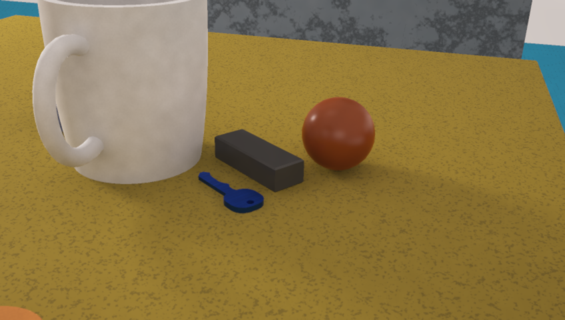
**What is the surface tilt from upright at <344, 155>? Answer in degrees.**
roughly 12 deg

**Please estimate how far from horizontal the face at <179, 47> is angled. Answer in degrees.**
roughly 89 deg

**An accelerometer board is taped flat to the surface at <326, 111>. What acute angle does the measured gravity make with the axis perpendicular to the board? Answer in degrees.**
roughly 36 deg

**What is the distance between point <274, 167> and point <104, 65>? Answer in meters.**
roughly 0.10 metres

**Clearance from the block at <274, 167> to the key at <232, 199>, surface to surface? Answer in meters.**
roughly 0.01 metres

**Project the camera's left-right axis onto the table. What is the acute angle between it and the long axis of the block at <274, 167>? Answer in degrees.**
roughly 50 deg

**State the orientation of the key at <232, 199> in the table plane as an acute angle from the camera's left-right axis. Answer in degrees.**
roughly 50 deg

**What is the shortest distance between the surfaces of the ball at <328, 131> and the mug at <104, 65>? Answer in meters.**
roughly 0.06 metres

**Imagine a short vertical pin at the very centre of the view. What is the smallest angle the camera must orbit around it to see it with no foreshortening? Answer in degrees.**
roughly 25 deg

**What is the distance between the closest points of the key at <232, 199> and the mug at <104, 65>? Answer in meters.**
roughly 0.01 metres

